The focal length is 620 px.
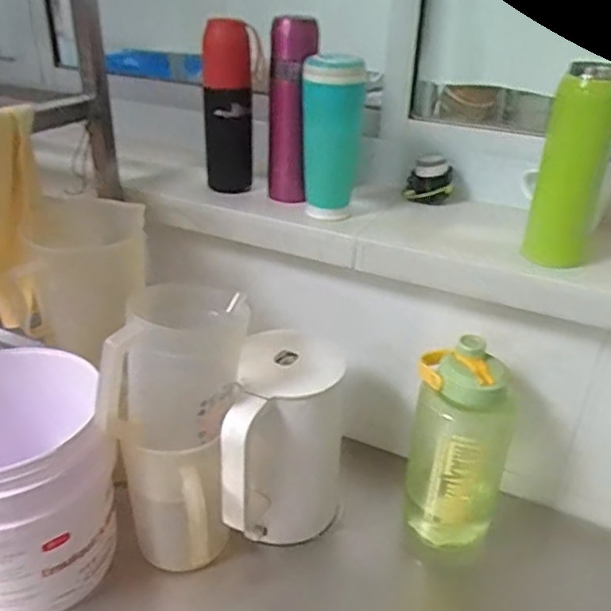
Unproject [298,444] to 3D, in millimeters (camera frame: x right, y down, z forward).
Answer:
(-8, 165, 730)

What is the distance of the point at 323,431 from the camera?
2.490 feet

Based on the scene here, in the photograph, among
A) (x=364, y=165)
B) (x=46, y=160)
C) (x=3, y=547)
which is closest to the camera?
(x=3, y=547)

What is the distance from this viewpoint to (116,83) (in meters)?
0.863

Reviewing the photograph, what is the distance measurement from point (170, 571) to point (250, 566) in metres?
0.098

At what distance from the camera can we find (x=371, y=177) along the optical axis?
934mm

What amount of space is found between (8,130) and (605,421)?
799 mm

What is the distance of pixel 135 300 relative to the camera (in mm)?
704

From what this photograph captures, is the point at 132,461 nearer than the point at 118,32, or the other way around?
the point at 132,461

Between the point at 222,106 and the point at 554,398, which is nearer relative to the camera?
the point at 554,398

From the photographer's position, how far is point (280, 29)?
77.8 cm

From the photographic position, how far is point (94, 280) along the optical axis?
745 mm

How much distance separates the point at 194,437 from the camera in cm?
65.5

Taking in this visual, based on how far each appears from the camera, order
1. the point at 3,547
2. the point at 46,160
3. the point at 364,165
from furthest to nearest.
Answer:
the point at 364,165 > the point at 46,160 > the point at 3,547

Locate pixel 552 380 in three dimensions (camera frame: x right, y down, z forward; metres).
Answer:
(0.304, 0.093, 0.759)

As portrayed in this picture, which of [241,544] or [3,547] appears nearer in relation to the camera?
[3,547]

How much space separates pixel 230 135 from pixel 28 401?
1.460 ft

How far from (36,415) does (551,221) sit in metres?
0.638

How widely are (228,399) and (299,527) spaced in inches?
9.21

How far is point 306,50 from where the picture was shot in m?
0.793

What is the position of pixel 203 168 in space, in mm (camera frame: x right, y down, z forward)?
(-152, -206, 924)

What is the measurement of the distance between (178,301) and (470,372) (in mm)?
352

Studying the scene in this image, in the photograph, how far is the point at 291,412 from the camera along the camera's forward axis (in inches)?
27.44
